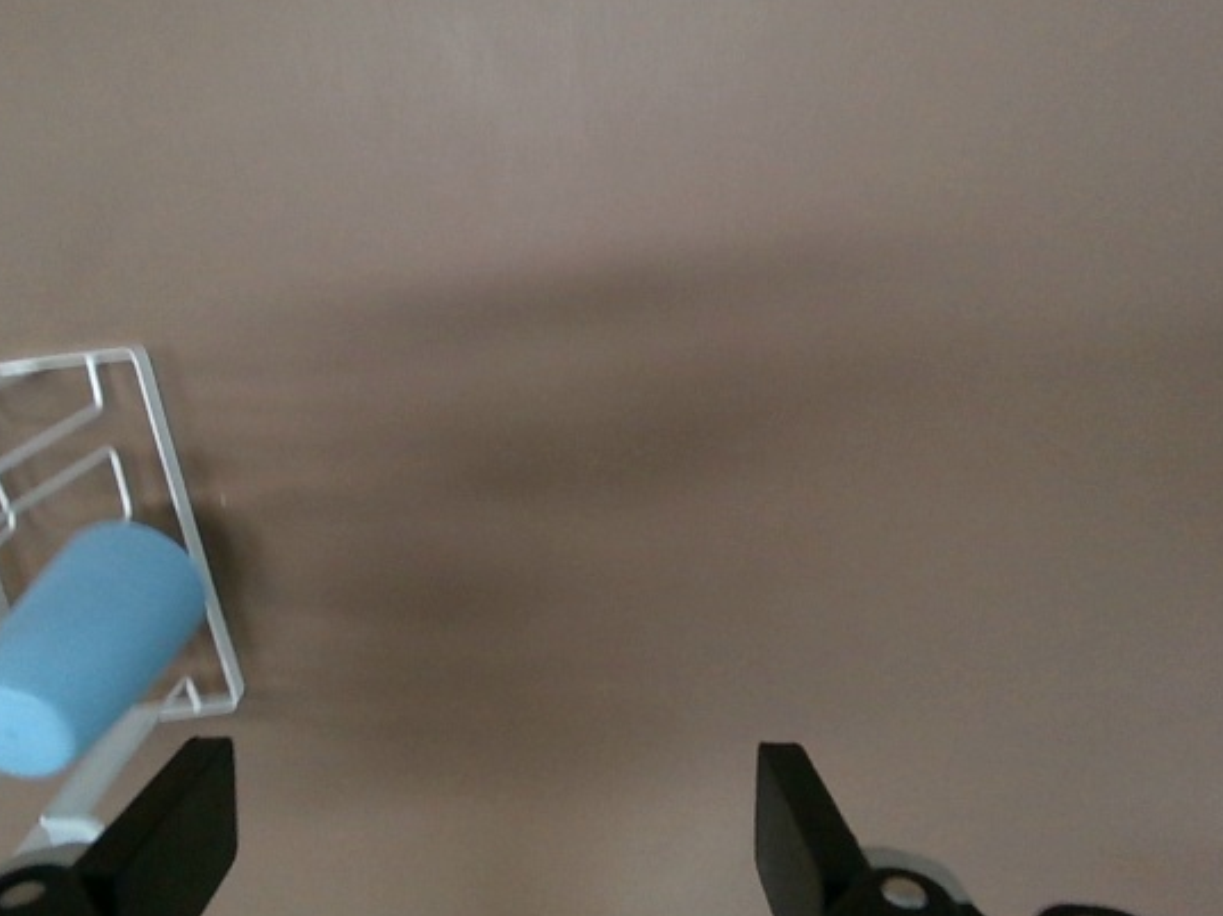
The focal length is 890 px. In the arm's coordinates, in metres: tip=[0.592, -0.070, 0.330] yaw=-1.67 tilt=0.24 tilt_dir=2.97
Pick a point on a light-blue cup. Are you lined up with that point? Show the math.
Light-blue cup: pixel (110, 611)
Going straight down, the gripper lands at: (545, 342)
Offset right in the picture ~ -0.209 m
Offset up in the picture ~ -0.108 m
Picture right, in the arm's axes = (cos(yaw), sin(yaw)) = (cos(-1.67), sin(-1.67)) = (-0.099, -0.995)
Picture up, in the arm's axes = (-sin(yaw), cos(yaw)) = (0.995, -0.099)
Move = offset right * picture right + offset up * picture up = -0.209 * (-0.099, -0.995) + (-0.108) * (0.995, -0.099) = (-0.087, 0.219) m
Target = tip + move = (0.592, -0.070) + (-0.087, 0.219) = (0.505, 0.149) m
Length of the move = sqrt((-0.087)**2 + 0.219**2) = 0.236 m
Lined up (within 0.02 m)? 0.236 >= 0.02, so no
